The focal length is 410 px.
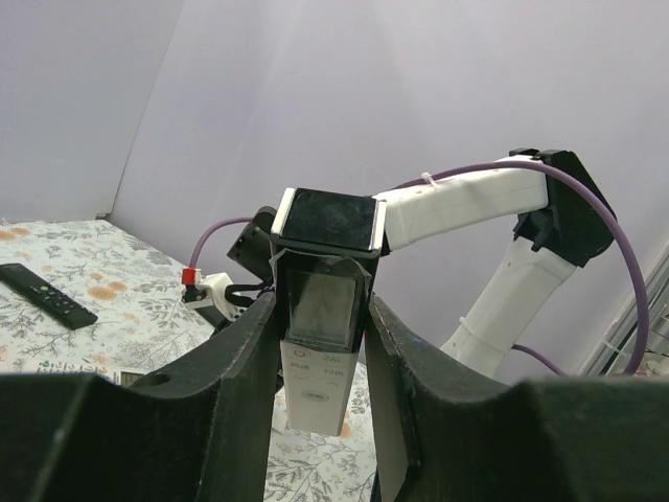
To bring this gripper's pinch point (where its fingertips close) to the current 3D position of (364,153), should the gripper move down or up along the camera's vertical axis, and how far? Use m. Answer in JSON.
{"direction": "up", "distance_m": 0.214}

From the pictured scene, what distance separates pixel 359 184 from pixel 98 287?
0.487 m

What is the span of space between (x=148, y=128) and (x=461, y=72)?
659 mm

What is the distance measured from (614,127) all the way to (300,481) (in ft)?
2.393

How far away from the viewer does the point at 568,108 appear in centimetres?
69.5

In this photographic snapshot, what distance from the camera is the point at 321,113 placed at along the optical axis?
0.801 meters

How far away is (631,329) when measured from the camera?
0.693 metres

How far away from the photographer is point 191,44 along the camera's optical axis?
33.51 inches

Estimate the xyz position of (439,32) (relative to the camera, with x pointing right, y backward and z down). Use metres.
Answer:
(0.203, -0.730, -0.398)

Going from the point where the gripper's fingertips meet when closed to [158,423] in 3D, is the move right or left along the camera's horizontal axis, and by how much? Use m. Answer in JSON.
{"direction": "left", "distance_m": 0.018}

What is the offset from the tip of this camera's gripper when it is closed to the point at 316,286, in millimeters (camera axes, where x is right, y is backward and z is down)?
(-2, 23, -8)

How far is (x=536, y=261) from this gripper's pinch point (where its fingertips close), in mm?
384

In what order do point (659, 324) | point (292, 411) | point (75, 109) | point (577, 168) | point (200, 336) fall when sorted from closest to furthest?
point (292, 411) < point (577, 168) < point (200, 336) < point (659, 324) < point (75, 109)

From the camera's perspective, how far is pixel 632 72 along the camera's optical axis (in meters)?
0.665

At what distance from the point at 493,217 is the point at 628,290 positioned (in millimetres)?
444

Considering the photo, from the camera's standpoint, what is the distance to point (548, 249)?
0.448 metres

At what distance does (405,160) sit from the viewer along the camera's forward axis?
0.773 metres

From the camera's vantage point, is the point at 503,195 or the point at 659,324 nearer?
the point at 503,195

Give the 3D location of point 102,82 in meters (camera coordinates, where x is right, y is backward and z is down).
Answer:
(-0.422, -0.766, -0.326)

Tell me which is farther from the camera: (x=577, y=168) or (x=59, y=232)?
(x=59, y=232)

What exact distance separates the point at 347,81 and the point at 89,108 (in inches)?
19.36

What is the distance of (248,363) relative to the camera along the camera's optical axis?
0.088m

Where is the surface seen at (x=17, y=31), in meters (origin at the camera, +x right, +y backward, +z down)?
(-0.452, -0.593, -0.326)

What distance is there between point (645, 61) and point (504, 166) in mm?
454

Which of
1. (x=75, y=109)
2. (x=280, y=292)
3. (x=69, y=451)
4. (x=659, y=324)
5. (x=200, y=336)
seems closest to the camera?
(x=69, y=451)

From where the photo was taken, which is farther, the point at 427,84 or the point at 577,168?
the point at 427,84

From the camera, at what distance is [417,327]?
2.655ft
